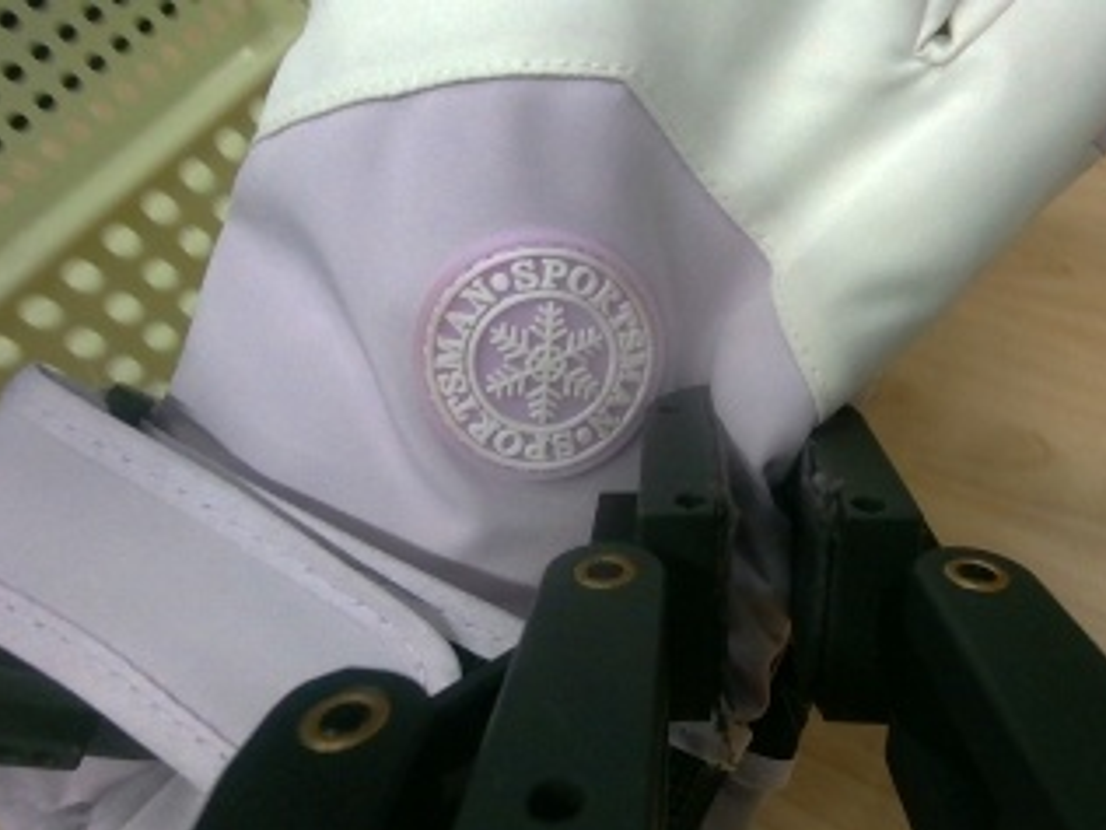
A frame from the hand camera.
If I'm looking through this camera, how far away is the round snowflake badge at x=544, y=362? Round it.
The round snowflake badge at x=544, y=362 appears at a camera distance of 9 cm.

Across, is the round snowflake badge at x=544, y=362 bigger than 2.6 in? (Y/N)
N

